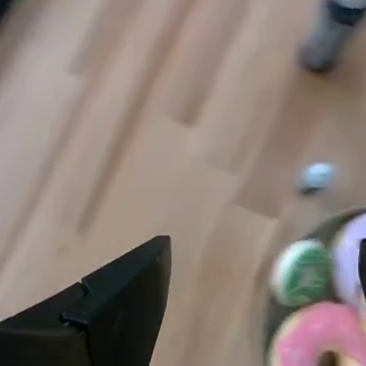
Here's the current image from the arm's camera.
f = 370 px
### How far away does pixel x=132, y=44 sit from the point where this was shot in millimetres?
323

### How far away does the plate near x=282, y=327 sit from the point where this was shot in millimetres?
245

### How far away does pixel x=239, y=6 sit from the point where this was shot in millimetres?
325

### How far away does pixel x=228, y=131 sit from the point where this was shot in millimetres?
302

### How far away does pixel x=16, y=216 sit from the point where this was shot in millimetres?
299

